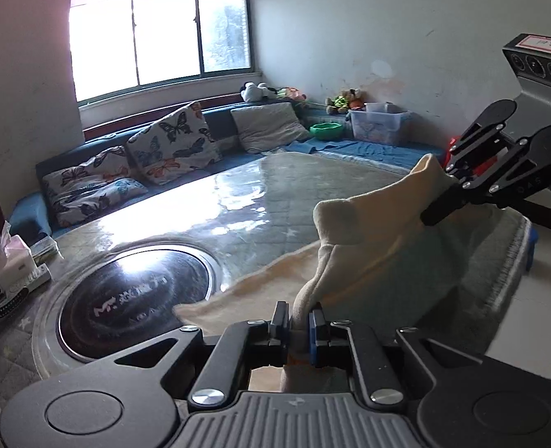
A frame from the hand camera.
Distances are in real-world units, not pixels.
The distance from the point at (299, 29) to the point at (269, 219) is 2.88 m.
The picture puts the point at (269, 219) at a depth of 0.53 m.
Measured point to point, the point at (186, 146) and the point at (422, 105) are 1.79 m apart.
